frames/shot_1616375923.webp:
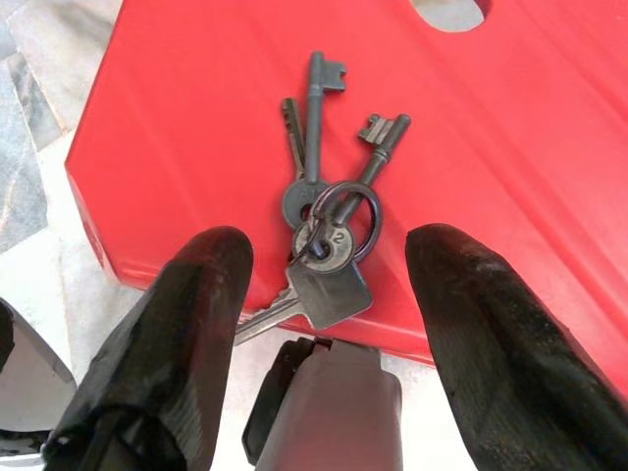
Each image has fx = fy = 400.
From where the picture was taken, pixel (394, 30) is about 14.4 cm away.
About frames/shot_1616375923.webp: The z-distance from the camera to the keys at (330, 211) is 10.5 cm.
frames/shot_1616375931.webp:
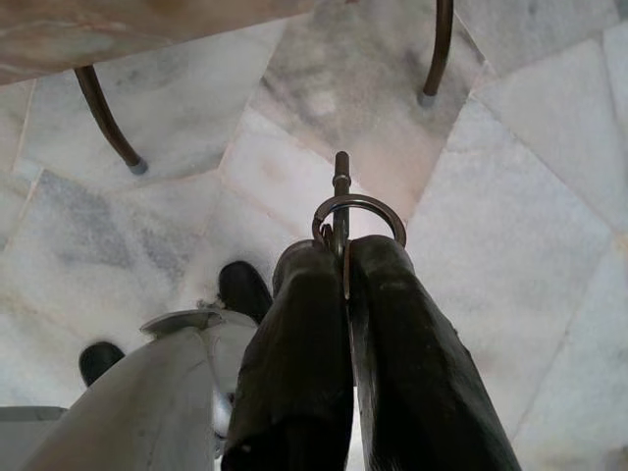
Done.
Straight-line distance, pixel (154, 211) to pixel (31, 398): 35.5 cm.
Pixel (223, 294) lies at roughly 62.7 cm from the camera.
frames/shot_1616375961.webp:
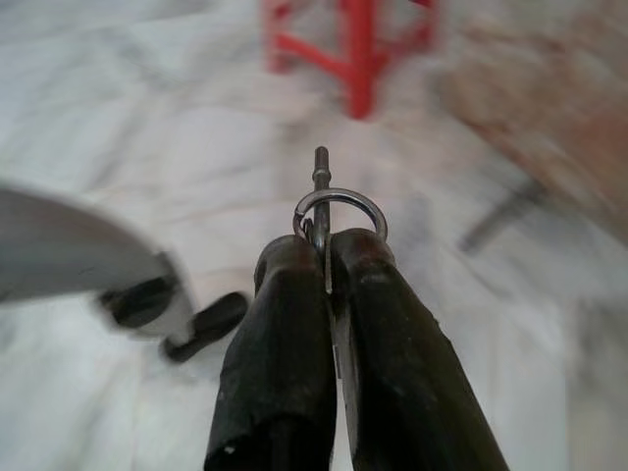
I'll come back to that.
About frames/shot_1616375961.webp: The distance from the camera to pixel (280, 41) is 97.7 cm.
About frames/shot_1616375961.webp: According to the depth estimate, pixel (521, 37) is 49.8 cm from the camera.
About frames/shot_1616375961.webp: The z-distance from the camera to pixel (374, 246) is 8.7 cm.
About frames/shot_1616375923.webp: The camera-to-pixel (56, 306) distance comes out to 61.5 cm.
